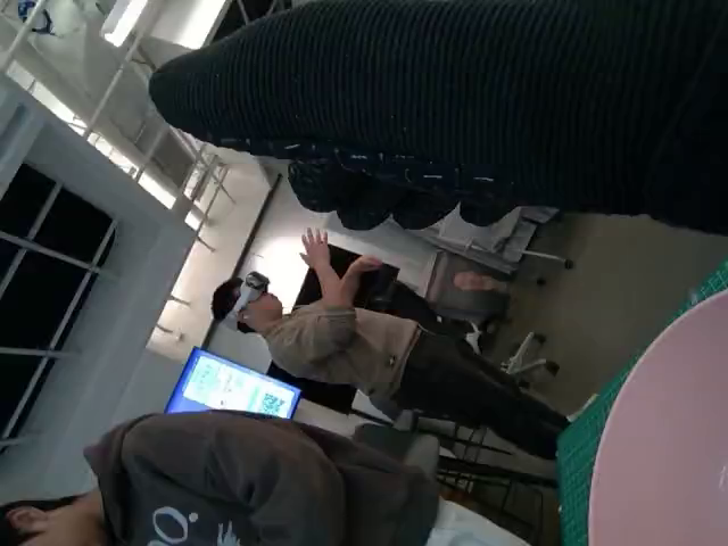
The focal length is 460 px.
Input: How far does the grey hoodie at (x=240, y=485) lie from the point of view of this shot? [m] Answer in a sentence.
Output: That's 0.652 metres.
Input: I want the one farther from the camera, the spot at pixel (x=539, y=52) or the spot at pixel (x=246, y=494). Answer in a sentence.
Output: It would be the spot at pixel (x=246, y=494).
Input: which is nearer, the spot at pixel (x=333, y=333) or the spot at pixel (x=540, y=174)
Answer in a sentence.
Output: It looks like the spot at pixel (x=540, y=174) is nearer.
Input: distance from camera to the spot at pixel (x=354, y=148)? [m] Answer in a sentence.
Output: The spot at pixel (x=354, y=148) sits about 0.085 metres away.
